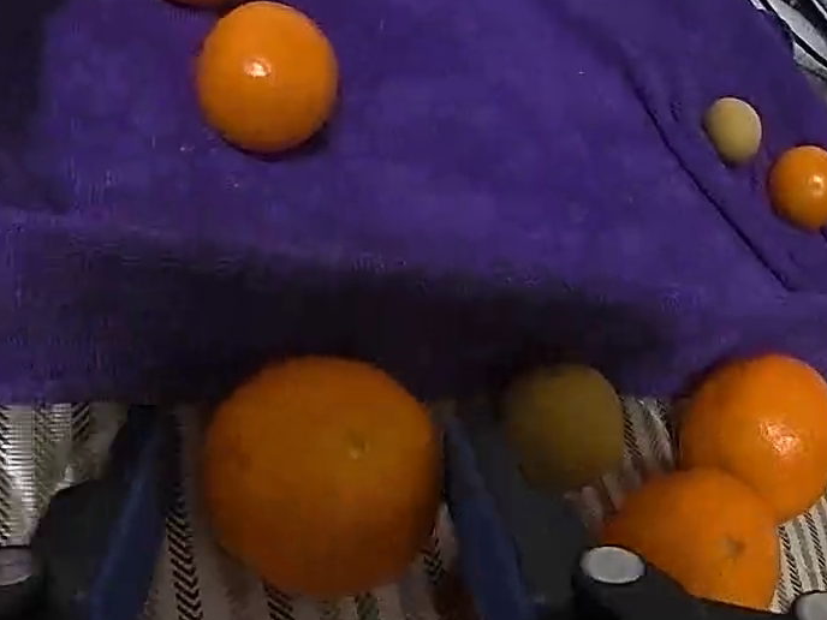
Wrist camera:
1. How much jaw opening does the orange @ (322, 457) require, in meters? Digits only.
0.037
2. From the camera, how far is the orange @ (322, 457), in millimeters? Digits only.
104
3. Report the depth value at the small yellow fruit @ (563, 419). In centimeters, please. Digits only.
13.4
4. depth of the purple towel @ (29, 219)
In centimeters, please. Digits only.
10.1
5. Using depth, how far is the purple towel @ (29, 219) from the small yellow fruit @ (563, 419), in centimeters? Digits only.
10.3
